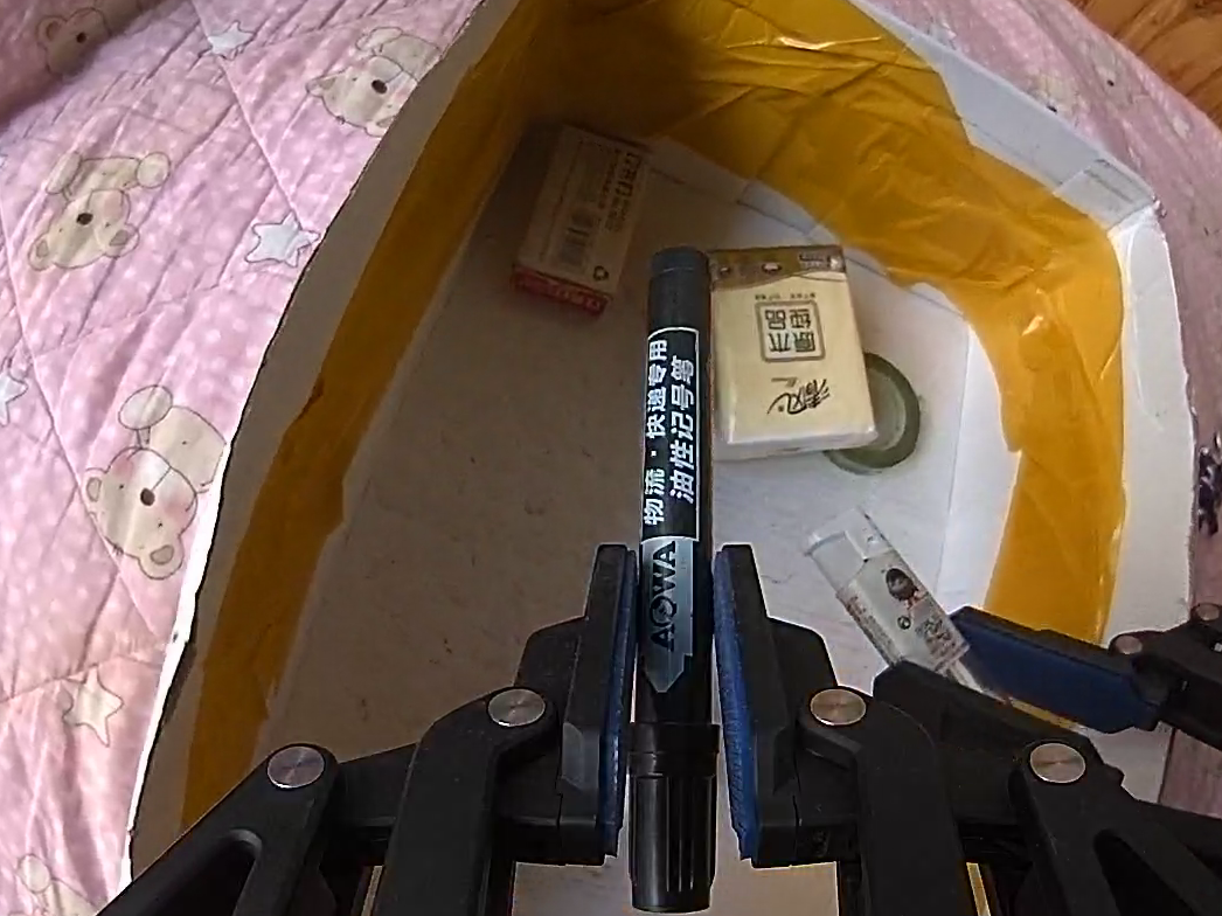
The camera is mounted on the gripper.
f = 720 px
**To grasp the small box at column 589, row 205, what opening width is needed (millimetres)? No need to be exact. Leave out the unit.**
37

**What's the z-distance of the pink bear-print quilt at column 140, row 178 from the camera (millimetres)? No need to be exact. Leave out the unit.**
225

